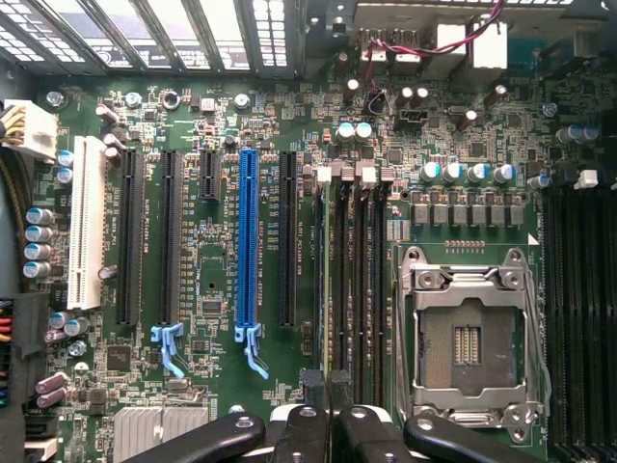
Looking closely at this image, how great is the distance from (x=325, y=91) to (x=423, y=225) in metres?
0.09

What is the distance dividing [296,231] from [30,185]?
14.3 centimetres

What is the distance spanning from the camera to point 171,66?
0.650 ft

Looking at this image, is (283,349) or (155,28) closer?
(155,28)

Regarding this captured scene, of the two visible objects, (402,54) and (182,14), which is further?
(402,54)

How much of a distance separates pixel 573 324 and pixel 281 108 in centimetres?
19.8

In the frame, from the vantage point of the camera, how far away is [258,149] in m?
0.21

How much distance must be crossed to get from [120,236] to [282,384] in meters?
0.12

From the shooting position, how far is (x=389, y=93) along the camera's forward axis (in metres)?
0.21

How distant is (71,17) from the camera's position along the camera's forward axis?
0.16 m

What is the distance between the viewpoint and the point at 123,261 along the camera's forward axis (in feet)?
0.64

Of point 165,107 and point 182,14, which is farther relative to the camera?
point 165,107

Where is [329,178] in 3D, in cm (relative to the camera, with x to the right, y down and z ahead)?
(1.1, -2.8, 18.7)

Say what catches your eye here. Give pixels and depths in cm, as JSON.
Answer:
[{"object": "empty processor socket", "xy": [468, 338], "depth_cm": 20.2}]

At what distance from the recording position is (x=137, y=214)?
19.7cm

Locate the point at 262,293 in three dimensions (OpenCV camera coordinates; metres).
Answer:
(-0.024, 0.031, 0.203)

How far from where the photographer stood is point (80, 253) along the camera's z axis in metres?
0.19

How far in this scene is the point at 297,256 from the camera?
204 millimetres
